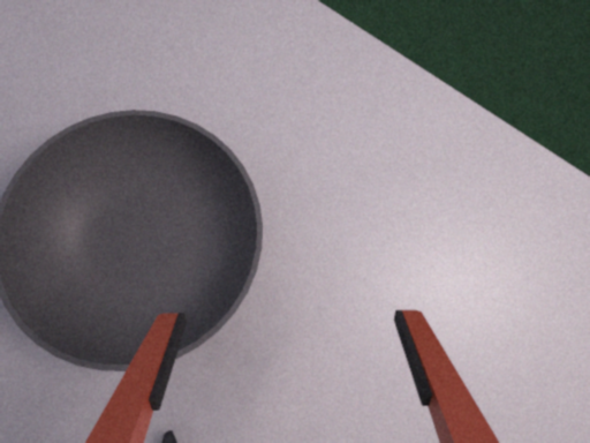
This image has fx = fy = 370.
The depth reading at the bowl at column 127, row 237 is 22 cm.
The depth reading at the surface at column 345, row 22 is 26 cm.
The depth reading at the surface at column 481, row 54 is 114 cm.
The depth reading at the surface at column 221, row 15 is 26 cm.
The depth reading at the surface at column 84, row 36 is 25 cm.
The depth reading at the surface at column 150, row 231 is 22 cm.
